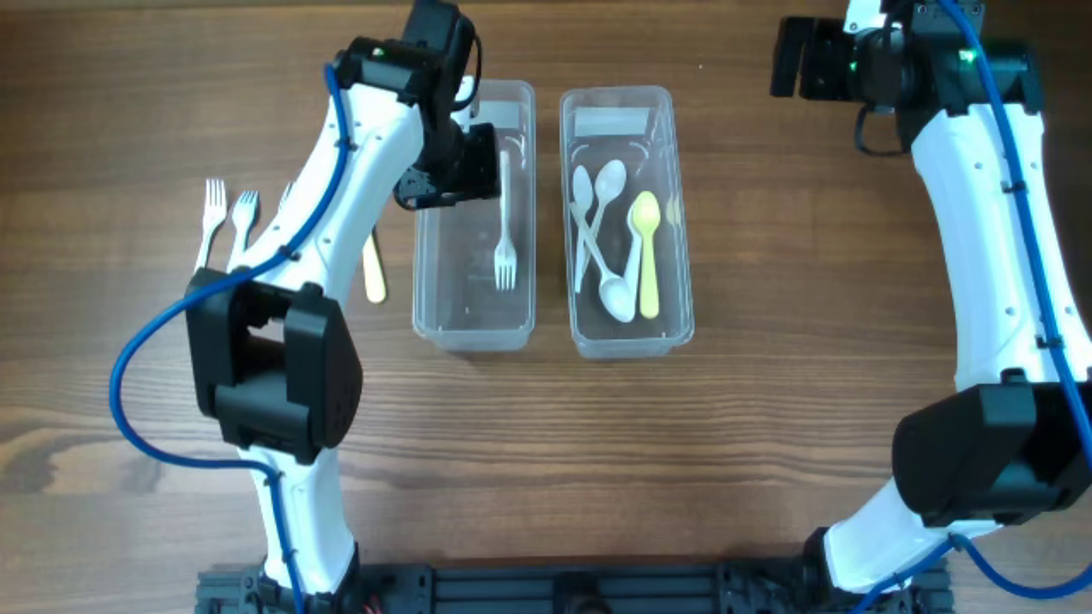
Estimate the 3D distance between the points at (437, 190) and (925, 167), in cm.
42.9
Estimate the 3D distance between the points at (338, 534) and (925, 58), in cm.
57.5
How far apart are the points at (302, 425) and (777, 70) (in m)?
0.493
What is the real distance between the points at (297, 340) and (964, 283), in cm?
40.6
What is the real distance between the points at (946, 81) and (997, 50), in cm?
4.4
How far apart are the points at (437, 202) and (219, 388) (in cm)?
32.4
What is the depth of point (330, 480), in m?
0.614
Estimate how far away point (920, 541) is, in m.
0.547
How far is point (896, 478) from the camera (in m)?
0.520
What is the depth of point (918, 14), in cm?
53.2
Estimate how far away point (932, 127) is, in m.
0.496
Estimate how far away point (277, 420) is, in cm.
50.9
